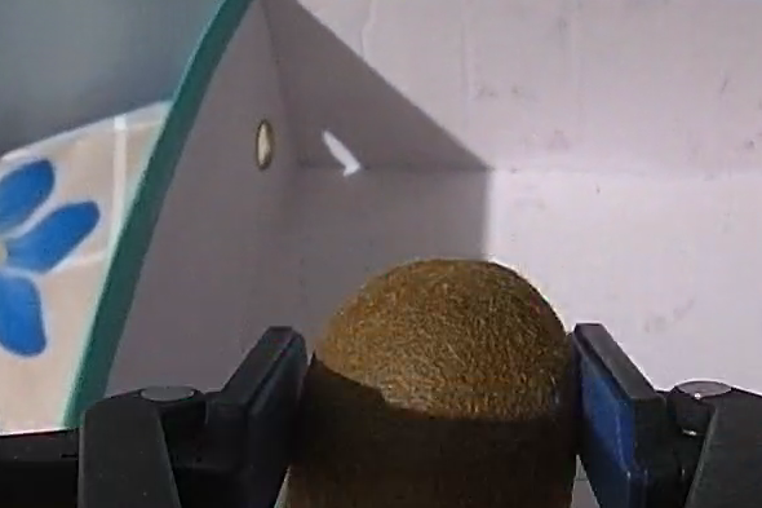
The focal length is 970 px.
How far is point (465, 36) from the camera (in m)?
0.35
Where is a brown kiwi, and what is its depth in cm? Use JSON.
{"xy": [437, 454], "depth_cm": 11.7}
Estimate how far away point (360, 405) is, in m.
0.12
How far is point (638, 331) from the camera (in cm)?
34.5
